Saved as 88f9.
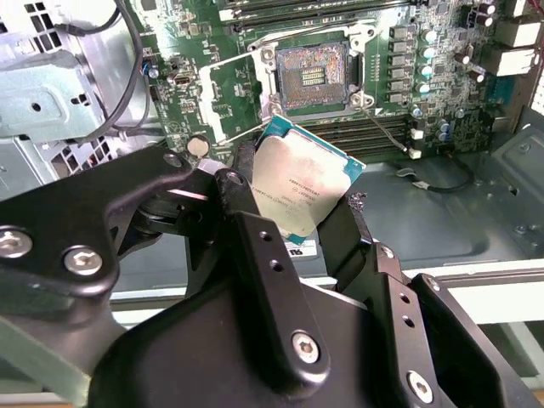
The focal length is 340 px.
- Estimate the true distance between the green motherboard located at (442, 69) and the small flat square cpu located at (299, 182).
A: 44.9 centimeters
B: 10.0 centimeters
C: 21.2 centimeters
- C
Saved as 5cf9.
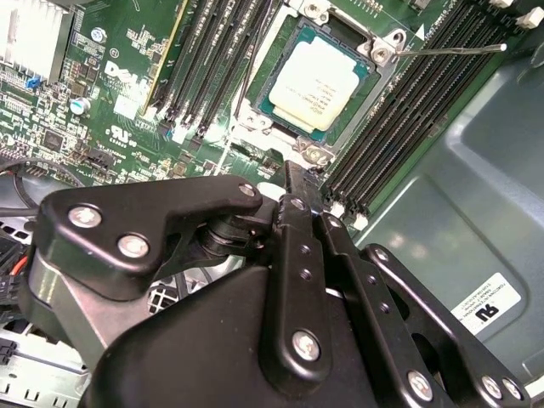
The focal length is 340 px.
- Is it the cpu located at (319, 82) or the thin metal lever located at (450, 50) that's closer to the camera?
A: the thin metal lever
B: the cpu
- A
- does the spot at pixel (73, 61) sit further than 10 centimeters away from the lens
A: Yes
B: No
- A
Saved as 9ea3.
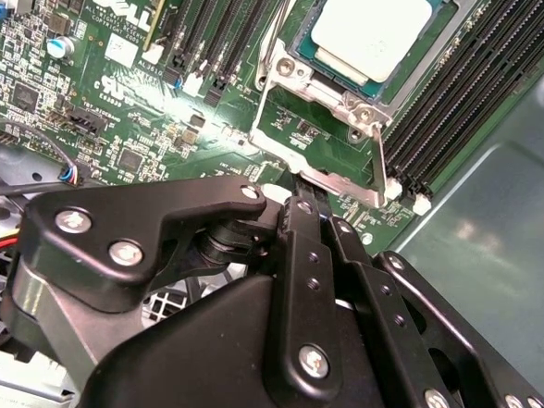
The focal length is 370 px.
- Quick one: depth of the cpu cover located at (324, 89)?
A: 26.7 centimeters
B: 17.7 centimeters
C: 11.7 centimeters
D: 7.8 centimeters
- B
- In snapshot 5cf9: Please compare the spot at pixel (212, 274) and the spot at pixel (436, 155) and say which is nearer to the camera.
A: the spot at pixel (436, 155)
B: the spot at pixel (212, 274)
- A
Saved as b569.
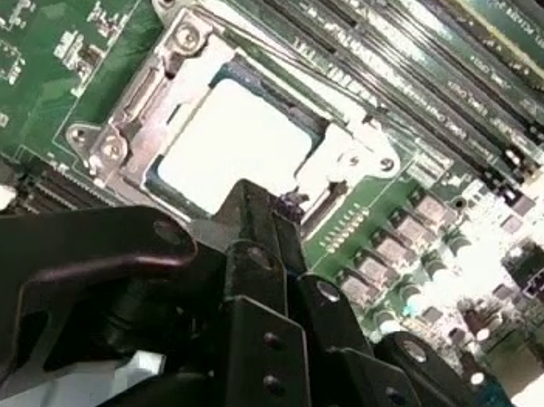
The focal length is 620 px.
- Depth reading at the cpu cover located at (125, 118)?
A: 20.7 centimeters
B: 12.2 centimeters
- A
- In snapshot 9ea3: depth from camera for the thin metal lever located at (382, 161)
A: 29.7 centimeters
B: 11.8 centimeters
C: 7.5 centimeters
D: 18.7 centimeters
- D
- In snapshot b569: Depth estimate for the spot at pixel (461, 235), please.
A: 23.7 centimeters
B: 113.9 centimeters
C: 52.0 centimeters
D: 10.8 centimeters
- A
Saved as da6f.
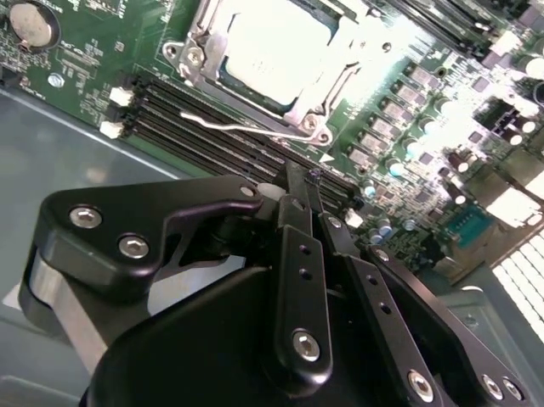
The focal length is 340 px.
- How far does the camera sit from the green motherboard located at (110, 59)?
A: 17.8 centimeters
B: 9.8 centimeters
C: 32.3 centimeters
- A
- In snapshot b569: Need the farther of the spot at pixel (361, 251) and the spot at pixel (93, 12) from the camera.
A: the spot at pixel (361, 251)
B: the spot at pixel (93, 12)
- A
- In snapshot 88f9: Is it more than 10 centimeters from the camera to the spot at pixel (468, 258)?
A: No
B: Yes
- B
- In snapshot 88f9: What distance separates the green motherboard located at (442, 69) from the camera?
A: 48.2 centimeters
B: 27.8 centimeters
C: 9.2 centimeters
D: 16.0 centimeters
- B
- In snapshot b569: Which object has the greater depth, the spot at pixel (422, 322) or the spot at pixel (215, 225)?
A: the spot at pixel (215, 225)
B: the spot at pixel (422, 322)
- B
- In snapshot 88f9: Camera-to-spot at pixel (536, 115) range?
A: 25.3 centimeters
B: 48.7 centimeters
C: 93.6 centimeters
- A
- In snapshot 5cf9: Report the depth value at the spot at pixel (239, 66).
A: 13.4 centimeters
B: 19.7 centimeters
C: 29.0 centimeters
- B
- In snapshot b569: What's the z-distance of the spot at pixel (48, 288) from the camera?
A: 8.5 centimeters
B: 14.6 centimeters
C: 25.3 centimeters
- A
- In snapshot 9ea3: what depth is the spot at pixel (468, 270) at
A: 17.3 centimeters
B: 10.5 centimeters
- A
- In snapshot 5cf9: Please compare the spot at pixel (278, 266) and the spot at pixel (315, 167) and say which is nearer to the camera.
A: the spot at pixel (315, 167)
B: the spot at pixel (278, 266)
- B
